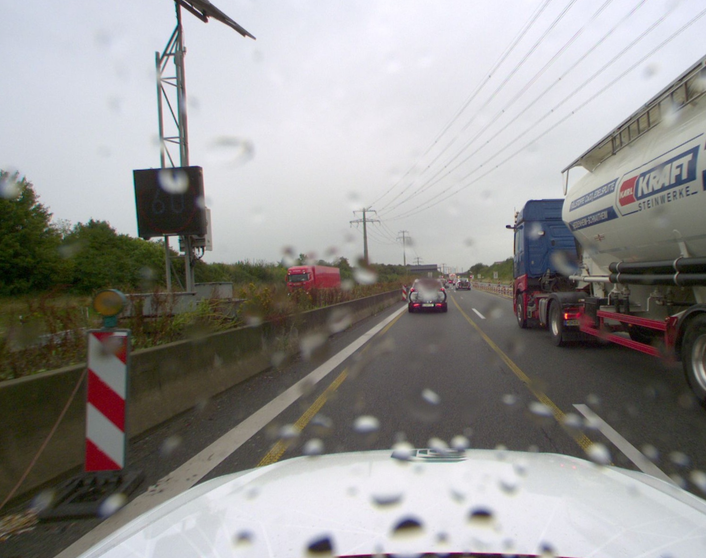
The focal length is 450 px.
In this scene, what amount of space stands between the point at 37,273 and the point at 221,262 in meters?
33.7

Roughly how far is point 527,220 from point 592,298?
160 inches

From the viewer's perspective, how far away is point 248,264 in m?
75.9

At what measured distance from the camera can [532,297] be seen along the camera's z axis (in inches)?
476

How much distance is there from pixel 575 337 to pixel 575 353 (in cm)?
32

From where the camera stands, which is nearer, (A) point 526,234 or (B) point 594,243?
(B) point 594,243

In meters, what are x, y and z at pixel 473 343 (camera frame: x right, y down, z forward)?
(2.86, 1.49, 10.23)

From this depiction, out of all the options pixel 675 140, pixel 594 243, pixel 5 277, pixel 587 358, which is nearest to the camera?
pixel 675 140

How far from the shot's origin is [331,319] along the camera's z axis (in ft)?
43.5

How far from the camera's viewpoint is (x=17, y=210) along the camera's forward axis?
137ft

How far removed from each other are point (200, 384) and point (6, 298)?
4231cm

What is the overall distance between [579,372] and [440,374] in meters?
2.20

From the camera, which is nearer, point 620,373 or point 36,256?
point 620,373

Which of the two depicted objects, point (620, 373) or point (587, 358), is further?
point (587, 358)

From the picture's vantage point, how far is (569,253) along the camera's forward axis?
1184 cm

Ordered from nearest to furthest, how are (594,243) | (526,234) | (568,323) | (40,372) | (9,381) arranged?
(9,381)
(40,372)
(594,243)
(568,323)
(526,234)

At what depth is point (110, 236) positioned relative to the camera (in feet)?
168

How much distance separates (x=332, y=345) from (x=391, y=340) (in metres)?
1.57

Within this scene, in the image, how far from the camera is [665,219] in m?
4.89

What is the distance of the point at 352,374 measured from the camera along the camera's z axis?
7473mm

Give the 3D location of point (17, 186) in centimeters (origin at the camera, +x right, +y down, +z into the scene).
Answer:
(-2790, -777, 4362)

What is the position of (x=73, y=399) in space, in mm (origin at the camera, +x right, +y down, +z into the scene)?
(-2281, 995, 4220)

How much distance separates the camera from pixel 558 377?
652 cm
